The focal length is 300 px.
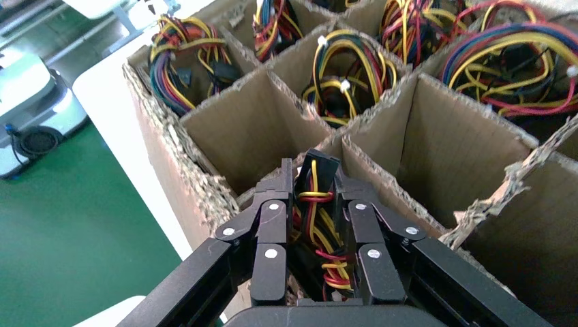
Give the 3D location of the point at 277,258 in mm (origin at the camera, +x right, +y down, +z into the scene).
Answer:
(-4, 27, 86)

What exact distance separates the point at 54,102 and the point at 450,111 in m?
1.733

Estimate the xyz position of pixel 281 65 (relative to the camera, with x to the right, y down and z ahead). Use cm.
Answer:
(-0.8, -8.4, 24.5)

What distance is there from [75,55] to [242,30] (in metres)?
2.053

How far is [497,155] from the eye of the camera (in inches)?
7.73

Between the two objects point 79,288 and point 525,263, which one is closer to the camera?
point 525,263

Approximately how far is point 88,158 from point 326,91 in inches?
61.51

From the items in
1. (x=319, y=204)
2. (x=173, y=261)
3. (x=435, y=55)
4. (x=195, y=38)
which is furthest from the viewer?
(x=173, y=261)

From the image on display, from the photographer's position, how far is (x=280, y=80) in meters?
0.232

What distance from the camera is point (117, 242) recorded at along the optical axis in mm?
1169

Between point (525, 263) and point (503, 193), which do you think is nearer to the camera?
point (503, 193)

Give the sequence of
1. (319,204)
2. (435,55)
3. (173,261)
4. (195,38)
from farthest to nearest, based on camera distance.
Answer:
(173,261), (195,38), (435,55), (319,204)

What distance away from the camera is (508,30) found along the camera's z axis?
0.577 feet

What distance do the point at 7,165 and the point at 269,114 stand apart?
1.713 metres

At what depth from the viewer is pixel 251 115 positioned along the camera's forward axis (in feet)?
0.854

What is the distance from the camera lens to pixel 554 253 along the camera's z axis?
20.4 cm

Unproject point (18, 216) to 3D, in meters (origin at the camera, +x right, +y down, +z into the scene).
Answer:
(-1.222, 0.222, 1.321)

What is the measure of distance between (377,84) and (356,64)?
0.032 m

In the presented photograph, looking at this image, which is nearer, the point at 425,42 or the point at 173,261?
the point at 425,42

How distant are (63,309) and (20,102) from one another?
0.890 meters

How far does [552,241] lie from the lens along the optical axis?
0.199 meters

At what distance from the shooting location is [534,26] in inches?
6.74

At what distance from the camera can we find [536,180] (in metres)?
0.182
